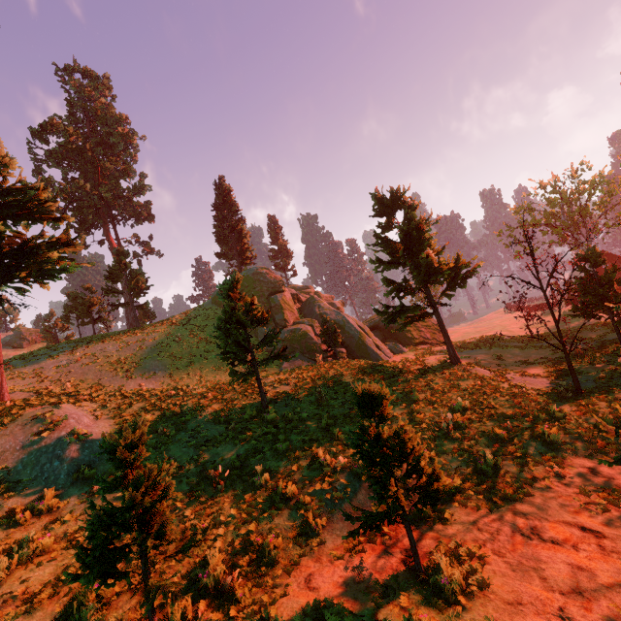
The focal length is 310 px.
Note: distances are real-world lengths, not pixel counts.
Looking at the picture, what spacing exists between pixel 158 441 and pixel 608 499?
13.1 m

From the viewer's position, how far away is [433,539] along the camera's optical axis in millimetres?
6793

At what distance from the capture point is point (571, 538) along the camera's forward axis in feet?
20.2

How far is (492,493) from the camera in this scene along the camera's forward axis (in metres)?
8.10

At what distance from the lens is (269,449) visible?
10.5 m

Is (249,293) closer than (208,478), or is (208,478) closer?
(208,478)

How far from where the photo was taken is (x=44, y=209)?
1806 centimetres

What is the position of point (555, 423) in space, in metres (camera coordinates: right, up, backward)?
(8.31, -3.83, -10.53)

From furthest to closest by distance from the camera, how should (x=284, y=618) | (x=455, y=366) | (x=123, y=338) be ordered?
1. (x=123, y=338)
2. (x=455, y=366)
3. (x=284, y=618)

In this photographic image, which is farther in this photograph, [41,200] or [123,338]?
[123,338]

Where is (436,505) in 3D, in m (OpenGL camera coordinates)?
(2.28, -3.52, -5.62)

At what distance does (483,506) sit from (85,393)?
62.1ft

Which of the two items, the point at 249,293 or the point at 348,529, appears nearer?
the point at 348,529

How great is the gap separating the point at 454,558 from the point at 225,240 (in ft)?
126

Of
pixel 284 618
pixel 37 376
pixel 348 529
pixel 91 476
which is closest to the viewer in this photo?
pixel 284 618

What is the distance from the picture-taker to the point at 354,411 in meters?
13.1

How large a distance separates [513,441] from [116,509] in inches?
426

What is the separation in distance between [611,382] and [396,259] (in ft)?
39.2

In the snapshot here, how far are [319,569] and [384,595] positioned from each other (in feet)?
5.37

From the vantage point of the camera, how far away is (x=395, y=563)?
6.27m

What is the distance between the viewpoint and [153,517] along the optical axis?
5.84 meters

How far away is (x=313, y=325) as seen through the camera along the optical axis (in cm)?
2817

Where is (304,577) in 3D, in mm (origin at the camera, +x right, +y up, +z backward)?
(-129, -5468, -6352)
